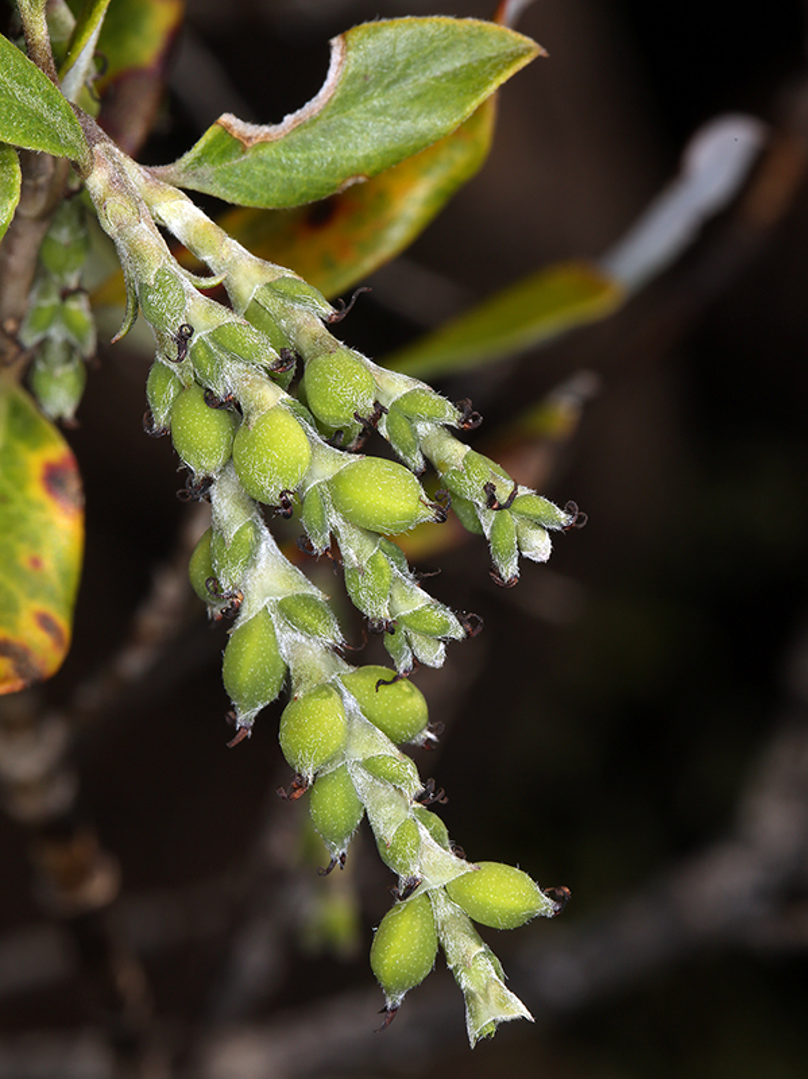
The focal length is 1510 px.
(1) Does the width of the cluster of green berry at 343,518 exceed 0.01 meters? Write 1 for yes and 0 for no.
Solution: 1
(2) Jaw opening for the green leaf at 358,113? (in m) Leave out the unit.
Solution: 0.011
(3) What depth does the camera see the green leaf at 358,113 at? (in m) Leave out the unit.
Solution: 0.124
